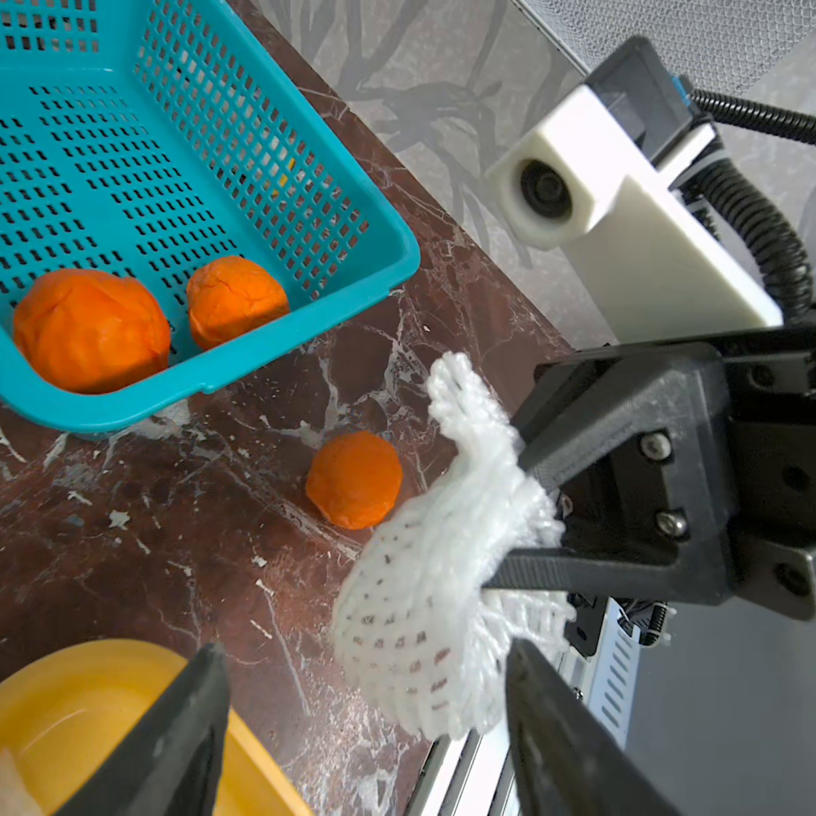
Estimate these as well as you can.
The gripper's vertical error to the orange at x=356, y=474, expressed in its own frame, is 7.0 cm down.
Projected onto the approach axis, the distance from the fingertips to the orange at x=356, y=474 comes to 16.6 cm.
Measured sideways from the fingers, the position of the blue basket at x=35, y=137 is 24.0 cm to the left.
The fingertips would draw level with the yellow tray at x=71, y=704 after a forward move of 4.8 cm.
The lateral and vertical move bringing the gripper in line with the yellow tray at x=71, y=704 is 11.5 cm to the left and 9.0 cm down.
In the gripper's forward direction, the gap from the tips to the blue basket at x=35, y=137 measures 31.7 cm.
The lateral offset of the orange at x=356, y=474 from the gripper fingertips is 0.5 cm to the left.
